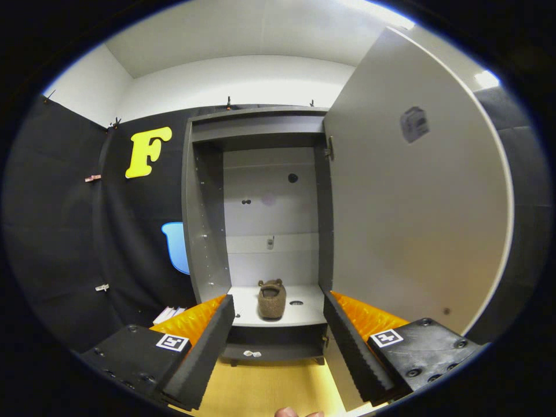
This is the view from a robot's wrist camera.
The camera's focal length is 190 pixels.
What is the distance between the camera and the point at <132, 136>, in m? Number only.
0.748
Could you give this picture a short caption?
Robot gripper facing an open cabinet
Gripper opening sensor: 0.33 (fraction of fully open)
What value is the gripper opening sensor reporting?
0.33 of fully open
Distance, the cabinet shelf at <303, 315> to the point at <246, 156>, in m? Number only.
0.658
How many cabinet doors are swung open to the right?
Just one
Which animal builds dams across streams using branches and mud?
The beaver
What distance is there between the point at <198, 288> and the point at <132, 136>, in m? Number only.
0.985
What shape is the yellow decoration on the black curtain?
It is shaped like the capital letter F.
